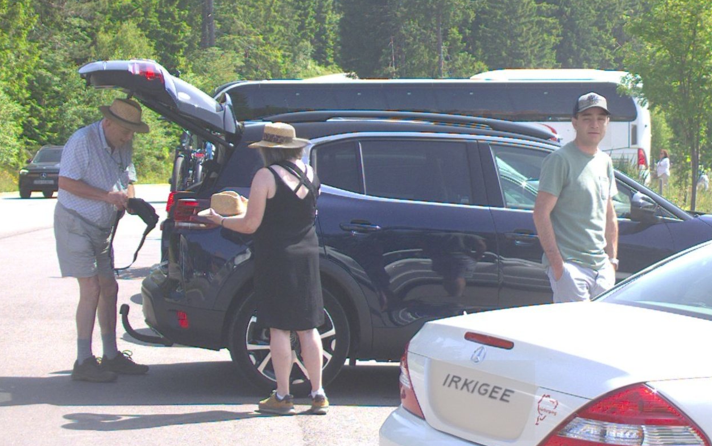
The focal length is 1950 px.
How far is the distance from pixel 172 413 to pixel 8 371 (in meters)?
2.15

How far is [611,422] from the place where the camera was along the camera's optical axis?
17.8 ft

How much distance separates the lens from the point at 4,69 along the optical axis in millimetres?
73157

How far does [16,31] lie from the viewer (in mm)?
78832

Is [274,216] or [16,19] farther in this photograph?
[16,19]

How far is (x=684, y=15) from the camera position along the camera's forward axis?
26943mm

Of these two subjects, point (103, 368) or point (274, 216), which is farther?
point (103, 368)

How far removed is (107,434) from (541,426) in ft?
15.7

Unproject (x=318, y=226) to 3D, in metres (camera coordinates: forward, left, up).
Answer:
(10.59, 0.20, -0.02)

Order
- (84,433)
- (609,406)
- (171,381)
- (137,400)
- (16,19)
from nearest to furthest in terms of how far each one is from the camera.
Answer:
1. (609,406)
2. (84,433)
3. (137,400)
4. (171,381)
5. (16,19)

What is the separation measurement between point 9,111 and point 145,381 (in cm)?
6230

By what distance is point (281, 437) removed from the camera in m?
9.90

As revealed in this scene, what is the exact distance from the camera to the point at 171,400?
37.1 ft

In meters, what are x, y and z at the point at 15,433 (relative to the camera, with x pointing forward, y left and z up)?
(10.03, 1.74, -1.06)

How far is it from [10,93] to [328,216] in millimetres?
64186

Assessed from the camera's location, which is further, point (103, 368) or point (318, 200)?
point (103, 368)

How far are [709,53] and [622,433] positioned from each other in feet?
72.8

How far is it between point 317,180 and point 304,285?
572 millimetres

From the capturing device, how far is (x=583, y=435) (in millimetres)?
5544

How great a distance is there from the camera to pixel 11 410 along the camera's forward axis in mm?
10800

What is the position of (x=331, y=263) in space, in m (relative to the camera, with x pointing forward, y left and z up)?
(10.64, 0.14, -0.22)

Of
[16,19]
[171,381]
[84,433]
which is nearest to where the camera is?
[84,433]

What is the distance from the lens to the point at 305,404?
10611 mm
